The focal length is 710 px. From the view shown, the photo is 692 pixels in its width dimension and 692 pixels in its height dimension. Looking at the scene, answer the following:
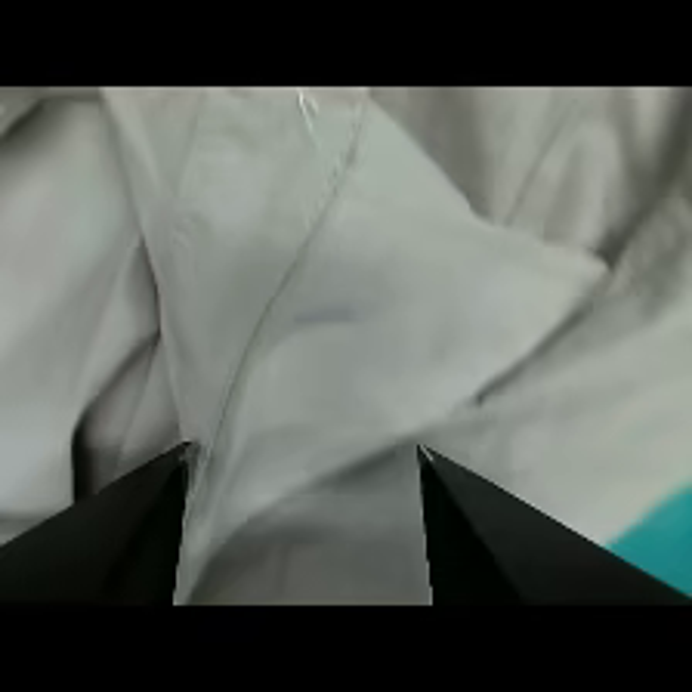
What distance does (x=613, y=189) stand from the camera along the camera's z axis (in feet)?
0.595

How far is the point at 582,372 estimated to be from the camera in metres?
0.192

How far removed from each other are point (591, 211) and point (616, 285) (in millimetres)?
20

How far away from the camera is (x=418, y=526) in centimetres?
19.4

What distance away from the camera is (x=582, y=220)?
0.184m

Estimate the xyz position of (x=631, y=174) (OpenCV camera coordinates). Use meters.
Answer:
(0.084, -0.053, 0.180)

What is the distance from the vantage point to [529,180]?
0.182m

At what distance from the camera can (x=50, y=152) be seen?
0.585 feet

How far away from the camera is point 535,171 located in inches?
7.13

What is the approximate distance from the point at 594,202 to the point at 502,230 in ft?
0.079

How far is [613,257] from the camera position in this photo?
0.610 feet

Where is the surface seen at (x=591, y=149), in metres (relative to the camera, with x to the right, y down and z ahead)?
(0.073, -0.059, 0.179)

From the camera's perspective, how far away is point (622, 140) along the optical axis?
17.8 centimetres

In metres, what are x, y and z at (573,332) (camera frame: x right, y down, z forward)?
(0.073, -0.014, 0.189)
